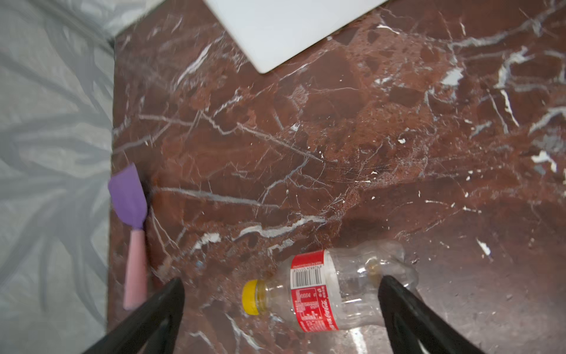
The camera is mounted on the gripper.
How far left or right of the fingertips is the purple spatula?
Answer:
Left: 25.8 centimetres.
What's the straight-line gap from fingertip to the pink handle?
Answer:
29.9 centimetres.
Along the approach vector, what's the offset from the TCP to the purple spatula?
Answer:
23.1 centimetres.
